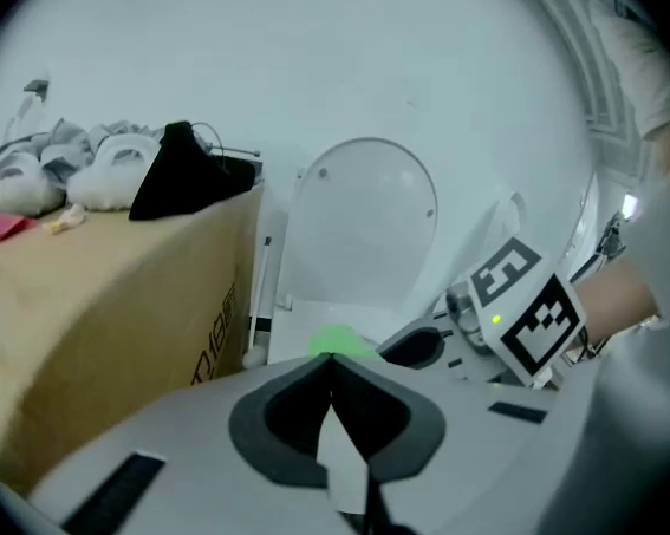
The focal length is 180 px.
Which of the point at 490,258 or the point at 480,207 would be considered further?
the point at 480,207

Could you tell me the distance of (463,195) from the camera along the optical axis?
2.065 feet

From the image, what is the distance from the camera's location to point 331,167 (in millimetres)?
309

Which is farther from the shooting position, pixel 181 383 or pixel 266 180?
pixel 266 180

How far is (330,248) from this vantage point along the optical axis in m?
0.379

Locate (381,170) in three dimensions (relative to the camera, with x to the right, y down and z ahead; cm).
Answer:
(9.5, -19.7, 33.2)

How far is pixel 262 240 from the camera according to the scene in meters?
0.574

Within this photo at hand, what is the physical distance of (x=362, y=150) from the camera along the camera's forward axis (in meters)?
0.308

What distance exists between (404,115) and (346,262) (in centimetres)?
52.7

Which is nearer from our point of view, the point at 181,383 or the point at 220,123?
the point at 181,383

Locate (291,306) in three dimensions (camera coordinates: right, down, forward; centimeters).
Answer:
(-9.9, 8.9, 39.4)

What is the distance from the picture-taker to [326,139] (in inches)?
18.23

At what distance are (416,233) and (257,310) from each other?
639 mm

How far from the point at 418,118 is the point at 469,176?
0.325 metres

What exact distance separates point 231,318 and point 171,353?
251 mm

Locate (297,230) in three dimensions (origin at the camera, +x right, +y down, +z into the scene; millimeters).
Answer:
(-75, -73, 344)

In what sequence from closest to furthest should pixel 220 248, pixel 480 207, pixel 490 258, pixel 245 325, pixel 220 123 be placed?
1. pixel 490 258
2. pixel 220 248
3. pixel 220 123
4. pixel 245 325
5. pixel 480 207

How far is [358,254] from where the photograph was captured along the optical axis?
40.0 cm

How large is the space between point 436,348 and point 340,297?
309 millimetres

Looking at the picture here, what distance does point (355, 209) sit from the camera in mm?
355

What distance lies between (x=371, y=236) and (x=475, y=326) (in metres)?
0.300

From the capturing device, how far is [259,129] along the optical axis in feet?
1.353

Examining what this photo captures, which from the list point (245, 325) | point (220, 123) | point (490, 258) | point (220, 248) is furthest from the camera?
point (245, 325)
